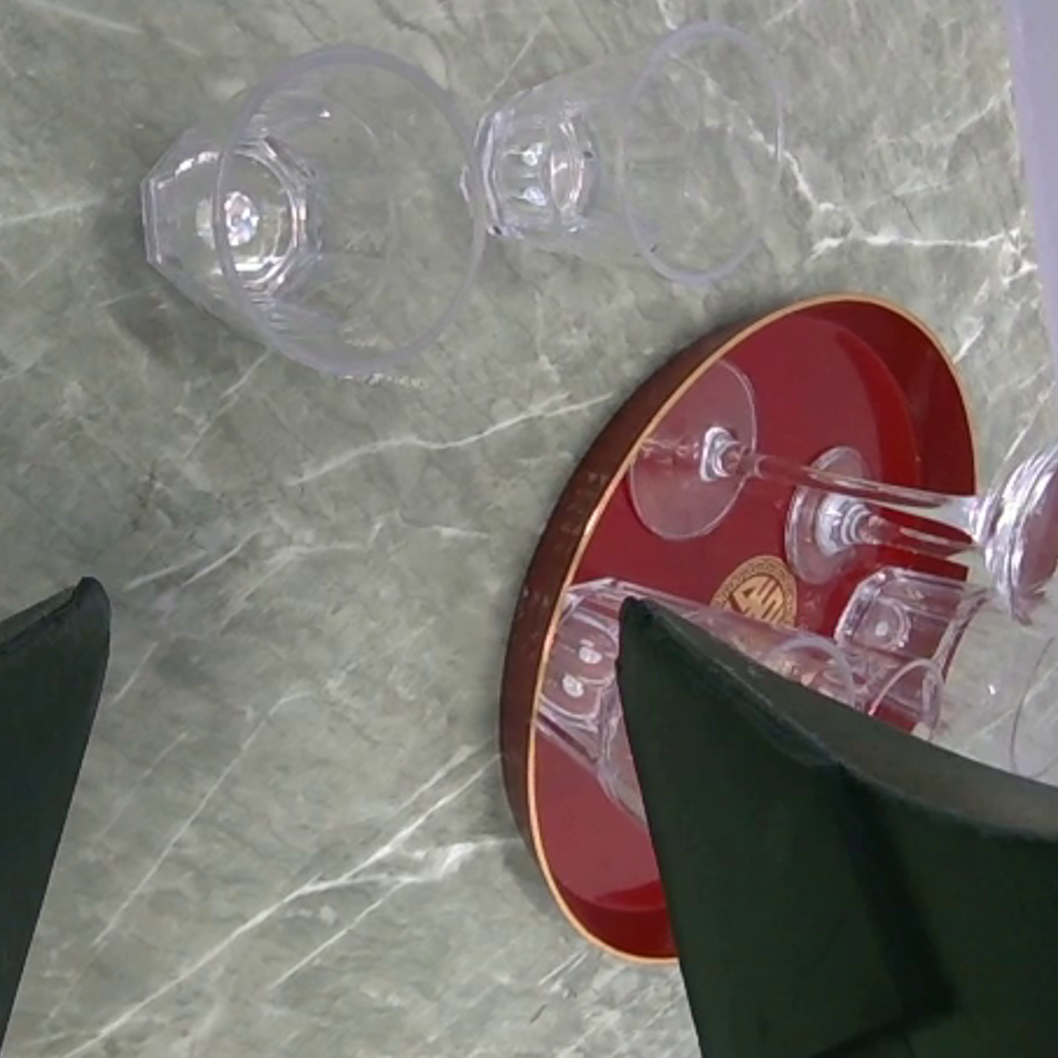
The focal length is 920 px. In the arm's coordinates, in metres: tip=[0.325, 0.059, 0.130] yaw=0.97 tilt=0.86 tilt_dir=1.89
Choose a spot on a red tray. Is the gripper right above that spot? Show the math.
Red tray: at (848, 370)
Spot straight below the gripper: (122, 480)
Offset right in the picture ≈ 0.329 m
Offset up in the picture ≈ 0.016 m
Picture right, in the arm's axes = (cos(yaw), sin(yaw)) = (cos(0.97), sin(0.97)) = (0.565, 0.825)
Picture up, in the arm's axes = (-sin(yaw), cos(yaw)) = (-0.825, 0.565)
Move = offset right · picture right + offset up · picture up = 0.329 · (0.565, 0.825) + 0.016 · (-0.825, 0.565) = (0.173, 0.280) m
Goal = tip + move = (0.325, 0.059) + (0.173, 0.280) = (0.498, 0.339) m
Distance to move = √(0.173² + 0.280²) = 0.329 m
Lined up (within 0.02 m)? 0.329 ≥ 0.02, so no
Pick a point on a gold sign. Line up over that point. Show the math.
Gold sign: at (760, 592)
Spot straight below the gripper: (122, 480)
Offset right in the picture ≈ 0.282 m
Offset up in the picture ≈ -0.082 m
Picture right, in the arm's axes = (cos(yaw), sin(yaw)) = (cos(0.97), sin(0.97)) = (0.565, 0.825)
Picture up, in the arm's axes = (-sin(yaw), cos(yaw)) = (-0.825, 0.565)
Move = offset right · picture right + offset up · picture up = 0.282 · (0.565, 0.825) + (-0.082) · (-0.825, 0.565) = (0.227, 0.186) m
Goal = tip + move = (0.325, 0.059) + (0.227, 0.186) = (0.552, 0.245) m
Distance to move = √(0.227² + 0.186²) = 0.293 m
Lined up already (within 0.02 m)? 0.293 ≥ 0.02, so no
